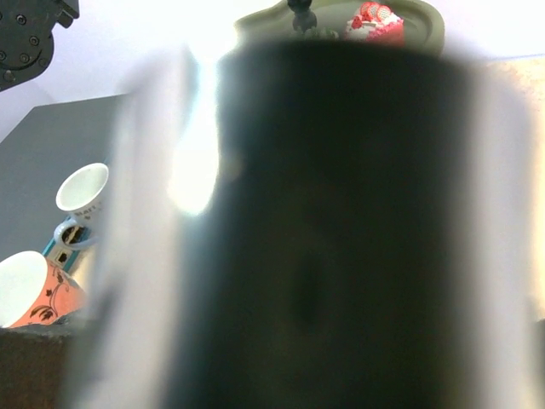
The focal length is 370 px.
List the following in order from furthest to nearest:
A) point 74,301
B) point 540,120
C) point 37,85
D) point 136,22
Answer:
point 37,85
point 136,22
point 540,120
point 74,301

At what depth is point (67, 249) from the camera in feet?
1.389

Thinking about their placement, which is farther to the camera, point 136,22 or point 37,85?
point 37,85

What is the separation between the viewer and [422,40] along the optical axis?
0.315 m

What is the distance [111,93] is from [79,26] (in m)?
0.134

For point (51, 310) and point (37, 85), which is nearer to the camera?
point (51, 310)

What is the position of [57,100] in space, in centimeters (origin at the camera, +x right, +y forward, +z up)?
(-47.6, 81.9, 22.9)

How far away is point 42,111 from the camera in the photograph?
2.280 feet

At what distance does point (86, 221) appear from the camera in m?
0.416

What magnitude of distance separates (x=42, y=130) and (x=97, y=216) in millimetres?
337

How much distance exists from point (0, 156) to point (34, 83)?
0.779ft

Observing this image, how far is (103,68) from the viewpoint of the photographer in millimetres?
712

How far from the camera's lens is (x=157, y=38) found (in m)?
0.628

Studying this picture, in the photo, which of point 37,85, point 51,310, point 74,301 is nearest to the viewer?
point 51,310

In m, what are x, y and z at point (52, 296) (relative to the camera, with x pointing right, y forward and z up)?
(-0.194, 0.323, -0.081)

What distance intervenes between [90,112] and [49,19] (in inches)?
16.07

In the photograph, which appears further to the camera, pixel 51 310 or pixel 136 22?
pixel 136 22

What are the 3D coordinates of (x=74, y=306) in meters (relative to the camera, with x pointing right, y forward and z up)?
(-0.188, 0.348, -0.097)

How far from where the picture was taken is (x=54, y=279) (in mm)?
329

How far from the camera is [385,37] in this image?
11.87 inches

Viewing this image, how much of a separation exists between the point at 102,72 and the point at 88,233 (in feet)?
1.383

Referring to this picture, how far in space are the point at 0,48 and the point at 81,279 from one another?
11.46 inches

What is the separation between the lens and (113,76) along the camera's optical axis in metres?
0.719
